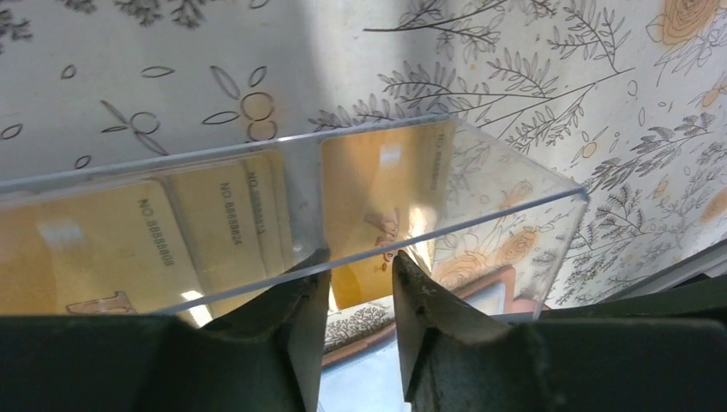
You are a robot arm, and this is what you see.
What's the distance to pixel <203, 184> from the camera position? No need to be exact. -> Looks like 0.12 metres.
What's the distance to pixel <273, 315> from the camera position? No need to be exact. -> Looks like 0.08 metres.
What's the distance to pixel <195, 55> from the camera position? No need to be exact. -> Looks like 0.10 metres.
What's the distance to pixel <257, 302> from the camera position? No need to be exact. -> Looks like 0.09 metres.
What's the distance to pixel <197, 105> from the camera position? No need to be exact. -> Looks like 0.11 metres.
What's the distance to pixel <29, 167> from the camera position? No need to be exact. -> Looks like 0.10 metres.
